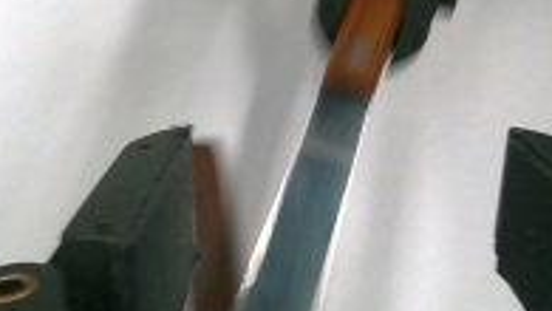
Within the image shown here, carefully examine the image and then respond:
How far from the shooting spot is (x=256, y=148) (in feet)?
0.667

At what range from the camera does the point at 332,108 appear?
158 mm

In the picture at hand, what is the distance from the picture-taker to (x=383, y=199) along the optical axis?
19.7cm

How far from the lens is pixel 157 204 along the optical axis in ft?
0.257

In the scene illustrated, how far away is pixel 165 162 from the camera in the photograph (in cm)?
8.6

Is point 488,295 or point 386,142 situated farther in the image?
point 386,142

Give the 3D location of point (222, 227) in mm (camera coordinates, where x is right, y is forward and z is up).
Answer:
(-15, 177, -20)

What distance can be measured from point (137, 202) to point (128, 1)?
0.568 ft

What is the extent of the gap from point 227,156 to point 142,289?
5.13 inches

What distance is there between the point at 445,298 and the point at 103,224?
136mm

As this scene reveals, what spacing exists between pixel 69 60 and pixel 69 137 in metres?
0.032

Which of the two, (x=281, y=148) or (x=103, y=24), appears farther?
(x=103, y=24)

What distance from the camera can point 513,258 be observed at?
9.4 cm

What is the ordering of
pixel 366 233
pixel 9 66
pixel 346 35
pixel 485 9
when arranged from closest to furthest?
pixel 346 35 < pixel 366 233 < pixel 9 66 < pixel 485 9

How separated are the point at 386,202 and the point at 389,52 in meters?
0.052

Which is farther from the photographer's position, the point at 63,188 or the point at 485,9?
the point at 485,9

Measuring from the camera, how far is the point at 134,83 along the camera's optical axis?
21.3 centimetres

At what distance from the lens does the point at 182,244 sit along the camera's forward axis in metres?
0.090

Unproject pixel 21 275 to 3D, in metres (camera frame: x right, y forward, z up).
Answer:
(-0.027, 0.066, -0.013)

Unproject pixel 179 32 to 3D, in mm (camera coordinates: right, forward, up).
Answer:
(-35, 226, 46)

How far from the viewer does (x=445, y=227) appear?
7.62 inches

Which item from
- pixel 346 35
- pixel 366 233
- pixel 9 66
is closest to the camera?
pixel 346 35

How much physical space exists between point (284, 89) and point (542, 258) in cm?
14.1
